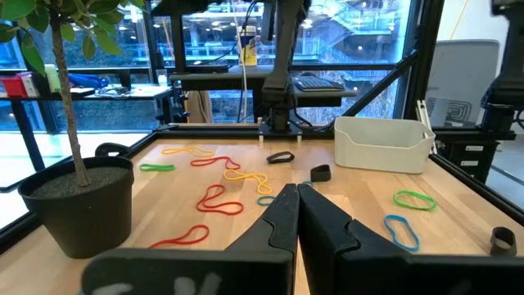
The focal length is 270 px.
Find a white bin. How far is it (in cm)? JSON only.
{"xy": [370, 138], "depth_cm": 66.2}
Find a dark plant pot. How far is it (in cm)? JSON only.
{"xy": [86, 218], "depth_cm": 30.2}
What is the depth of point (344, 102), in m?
1.214
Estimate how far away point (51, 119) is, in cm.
348.9
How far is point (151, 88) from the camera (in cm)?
213.7
